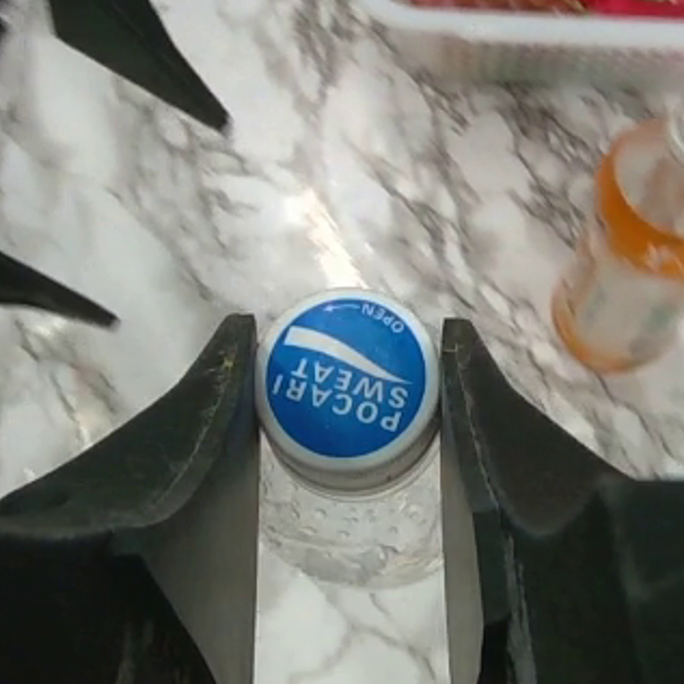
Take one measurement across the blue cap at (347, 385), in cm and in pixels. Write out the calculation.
Real span ~ 3.0 cm
Endpoints: (347, 290), (347, 490)
Apparent span = 490 - 290 = 200 px
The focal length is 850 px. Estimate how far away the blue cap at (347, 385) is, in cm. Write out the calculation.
Distance = focal length * real span / apparent span = 850 * 3.0 / 200 = 12.8 cm
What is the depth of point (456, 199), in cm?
50.5
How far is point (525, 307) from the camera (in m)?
0.475
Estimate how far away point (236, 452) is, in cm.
11.4
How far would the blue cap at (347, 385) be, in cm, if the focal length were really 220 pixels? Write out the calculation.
Distance = focal length * real span / apparent span = 220 * 3.0 / 200 = 3.3 cm
